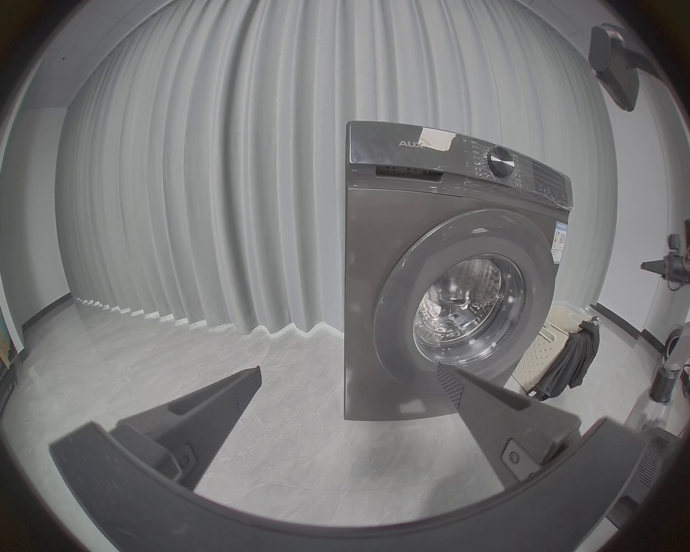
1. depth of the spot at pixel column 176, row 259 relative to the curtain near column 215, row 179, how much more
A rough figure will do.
16 centimeters.
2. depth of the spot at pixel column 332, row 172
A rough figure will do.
75 centimeters.
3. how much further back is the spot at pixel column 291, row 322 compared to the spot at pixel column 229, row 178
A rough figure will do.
34 centimeters.
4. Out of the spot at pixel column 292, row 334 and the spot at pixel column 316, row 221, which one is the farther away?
The spot at pixel column 292, row 334.
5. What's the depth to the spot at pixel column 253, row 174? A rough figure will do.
73 centimeters.
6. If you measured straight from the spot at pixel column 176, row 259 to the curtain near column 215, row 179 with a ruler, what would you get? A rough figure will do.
55 centimeters.
